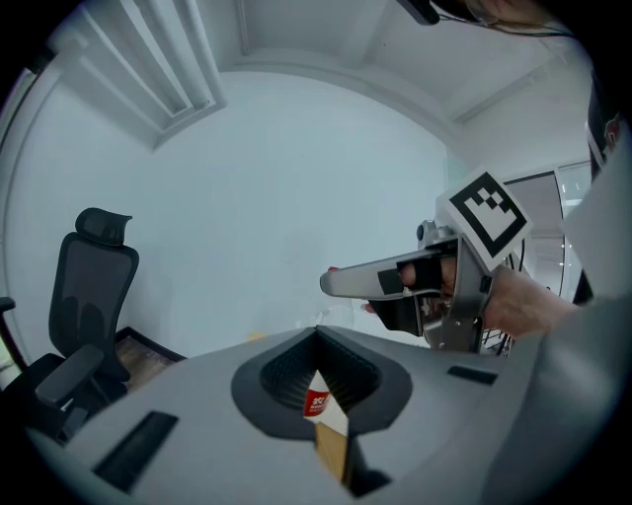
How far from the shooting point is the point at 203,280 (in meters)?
0.795

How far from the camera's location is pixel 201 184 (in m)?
0.758

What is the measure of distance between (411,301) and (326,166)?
3.121ft

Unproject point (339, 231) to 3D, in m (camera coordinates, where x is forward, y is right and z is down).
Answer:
(0.906, 0.148, -0.137)

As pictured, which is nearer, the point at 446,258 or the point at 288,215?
the point at 446,258

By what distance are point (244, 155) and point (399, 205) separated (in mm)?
1099

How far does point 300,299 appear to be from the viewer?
892 millimetres

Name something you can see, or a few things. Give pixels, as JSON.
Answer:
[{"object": "red label", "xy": [318, 402]}]

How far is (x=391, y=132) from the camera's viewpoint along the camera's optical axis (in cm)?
92.8

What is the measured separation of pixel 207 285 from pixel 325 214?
2.797 feet

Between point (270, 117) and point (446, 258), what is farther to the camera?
point (270, 117)

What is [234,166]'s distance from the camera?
2.573ft

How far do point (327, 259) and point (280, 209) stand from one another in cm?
41.0

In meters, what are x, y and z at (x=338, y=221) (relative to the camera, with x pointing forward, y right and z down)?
(0.901, 0.142, -0.198)

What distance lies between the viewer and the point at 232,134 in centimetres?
76.2

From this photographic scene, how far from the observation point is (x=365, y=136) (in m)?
0.898

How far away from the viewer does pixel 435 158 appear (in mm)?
1010

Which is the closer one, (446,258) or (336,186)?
(446,258)
